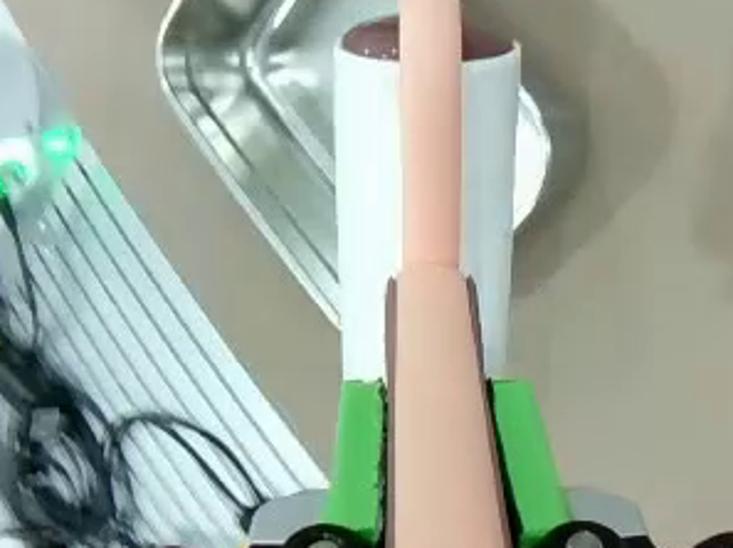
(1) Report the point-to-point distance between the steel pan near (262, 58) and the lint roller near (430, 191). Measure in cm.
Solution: Approximately 28.6 centimeters
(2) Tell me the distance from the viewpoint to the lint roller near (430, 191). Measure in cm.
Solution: Approximately 16.6 centimeters
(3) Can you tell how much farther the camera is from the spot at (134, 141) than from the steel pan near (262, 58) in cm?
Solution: Approximately 7.8 centimeters
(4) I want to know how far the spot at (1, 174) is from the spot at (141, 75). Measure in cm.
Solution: Approximately 36.2 centimeters
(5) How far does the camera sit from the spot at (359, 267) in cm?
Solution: Approximately 19.5 centimeters
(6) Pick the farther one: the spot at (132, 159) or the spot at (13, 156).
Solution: The spot at (13, 156)
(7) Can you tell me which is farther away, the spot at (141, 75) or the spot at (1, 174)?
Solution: The spot at (1, 174)
